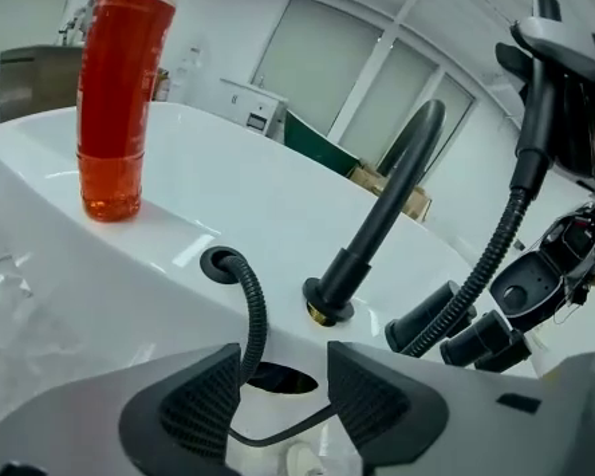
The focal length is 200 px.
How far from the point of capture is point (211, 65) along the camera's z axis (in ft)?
8.67

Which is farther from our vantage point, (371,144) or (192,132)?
(371,144)

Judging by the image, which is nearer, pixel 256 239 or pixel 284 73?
pixel 256 239

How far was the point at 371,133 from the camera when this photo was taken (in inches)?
121.02

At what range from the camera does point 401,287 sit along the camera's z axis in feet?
2.87

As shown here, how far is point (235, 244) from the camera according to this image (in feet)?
2.77

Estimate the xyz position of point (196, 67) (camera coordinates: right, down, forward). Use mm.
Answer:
(-1680, -2952, 2643)

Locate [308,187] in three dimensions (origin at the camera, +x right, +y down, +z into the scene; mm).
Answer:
(45, -198, 772)

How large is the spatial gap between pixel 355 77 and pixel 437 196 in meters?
2.32

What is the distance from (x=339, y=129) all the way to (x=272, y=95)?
46.54 inches

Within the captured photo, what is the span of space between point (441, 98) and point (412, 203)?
233.1cm

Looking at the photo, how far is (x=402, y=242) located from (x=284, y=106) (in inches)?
116.49

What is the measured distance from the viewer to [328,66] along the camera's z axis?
2.62m

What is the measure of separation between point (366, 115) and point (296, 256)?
10.324 ft

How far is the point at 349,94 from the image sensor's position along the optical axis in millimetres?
2818

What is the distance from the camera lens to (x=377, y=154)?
323.5cm

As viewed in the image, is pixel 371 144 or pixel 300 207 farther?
pixel 371 144

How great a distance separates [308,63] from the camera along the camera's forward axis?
2627 millimetres

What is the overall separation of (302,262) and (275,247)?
132mm

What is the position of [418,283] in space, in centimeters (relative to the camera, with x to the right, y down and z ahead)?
(57.0, 20.9, 86.4)

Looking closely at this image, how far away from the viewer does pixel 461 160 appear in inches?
108.02
